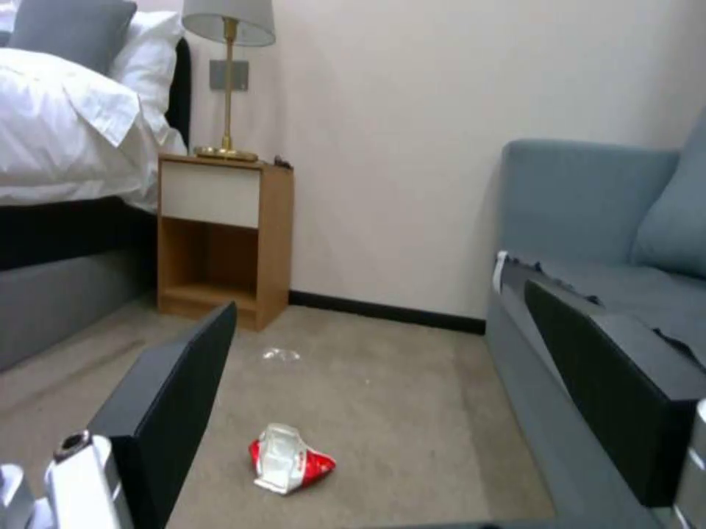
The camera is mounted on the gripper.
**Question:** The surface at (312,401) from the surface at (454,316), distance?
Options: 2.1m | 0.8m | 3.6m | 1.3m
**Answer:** 0.8m

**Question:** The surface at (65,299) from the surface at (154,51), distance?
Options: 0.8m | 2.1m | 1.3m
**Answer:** 0.8m

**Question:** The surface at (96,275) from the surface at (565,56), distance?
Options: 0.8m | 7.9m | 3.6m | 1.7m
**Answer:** 1.7m

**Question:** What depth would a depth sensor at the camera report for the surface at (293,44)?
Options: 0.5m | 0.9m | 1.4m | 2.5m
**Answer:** 1.4m

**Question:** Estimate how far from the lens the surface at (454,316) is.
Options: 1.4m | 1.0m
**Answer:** 1.4m

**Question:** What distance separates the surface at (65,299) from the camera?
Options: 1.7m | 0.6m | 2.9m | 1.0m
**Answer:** 1.0m

